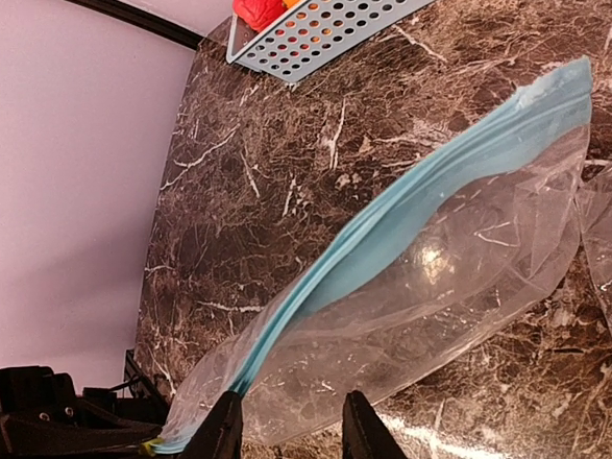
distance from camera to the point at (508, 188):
19 cm.
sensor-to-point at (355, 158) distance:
30 cm.
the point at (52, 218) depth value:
56 cm.
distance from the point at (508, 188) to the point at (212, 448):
21 cm.
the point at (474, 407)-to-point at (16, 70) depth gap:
31 cm.
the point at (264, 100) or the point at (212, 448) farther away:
The point at (264, 100).
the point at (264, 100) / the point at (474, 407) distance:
40 cm.
